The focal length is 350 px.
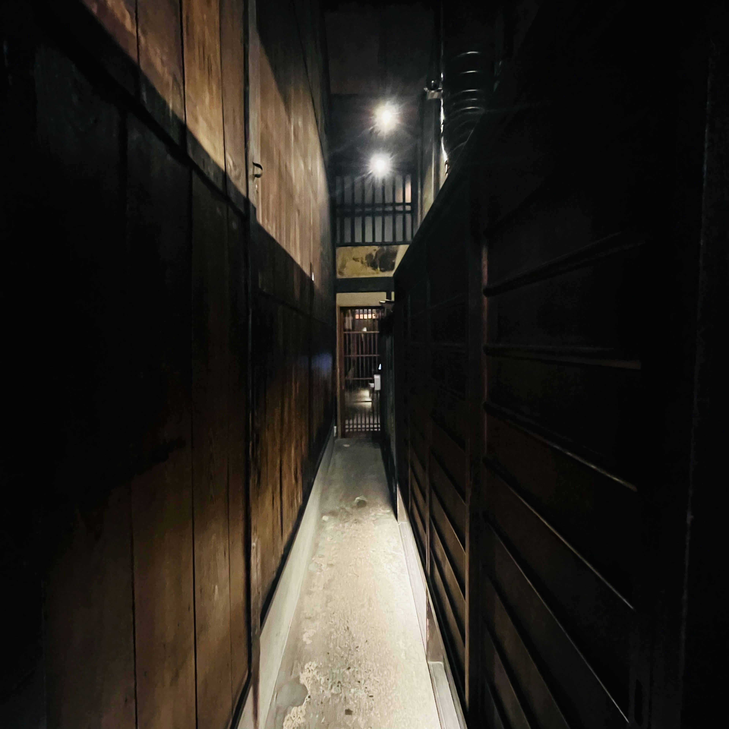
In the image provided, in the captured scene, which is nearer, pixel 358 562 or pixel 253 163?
pixel 253 163

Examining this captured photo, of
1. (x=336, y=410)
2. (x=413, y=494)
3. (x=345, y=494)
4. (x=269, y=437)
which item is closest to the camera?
(x=269, y=437)

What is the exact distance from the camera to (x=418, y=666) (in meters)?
2.54

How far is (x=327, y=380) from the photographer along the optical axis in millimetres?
6688

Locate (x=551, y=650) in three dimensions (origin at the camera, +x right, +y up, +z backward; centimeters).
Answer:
(54, -83, -102)

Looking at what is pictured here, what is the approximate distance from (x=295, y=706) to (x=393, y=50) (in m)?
7.74

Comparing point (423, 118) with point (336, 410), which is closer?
point (423, 118)

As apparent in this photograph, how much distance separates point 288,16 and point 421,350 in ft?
10.2

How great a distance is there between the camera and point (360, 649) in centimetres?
269

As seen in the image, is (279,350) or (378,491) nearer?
(279,350)

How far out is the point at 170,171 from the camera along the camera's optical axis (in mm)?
1103

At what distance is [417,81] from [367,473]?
6.92m

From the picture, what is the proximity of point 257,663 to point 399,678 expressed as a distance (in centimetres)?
113

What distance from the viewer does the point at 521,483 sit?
124 cm

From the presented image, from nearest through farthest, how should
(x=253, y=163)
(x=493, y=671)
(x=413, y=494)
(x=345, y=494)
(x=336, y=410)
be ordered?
1. (x=493, y=671)
2. (x=253, y=163)
3. (x=413, y=494)
4. (x=345, y=494)
5. (x=336, y=410)

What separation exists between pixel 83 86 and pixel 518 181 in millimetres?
1236

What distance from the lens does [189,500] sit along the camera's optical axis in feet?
4.05

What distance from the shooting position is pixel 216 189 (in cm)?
147

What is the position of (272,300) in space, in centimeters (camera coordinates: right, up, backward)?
(-65, 45, -246)

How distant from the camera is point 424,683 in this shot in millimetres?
2410

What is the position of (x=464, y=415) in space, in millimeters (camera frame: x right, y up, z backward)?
(526, -267, -1854)

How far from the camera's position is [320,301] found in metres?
5.79

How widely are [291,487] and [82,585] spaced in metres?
2.42
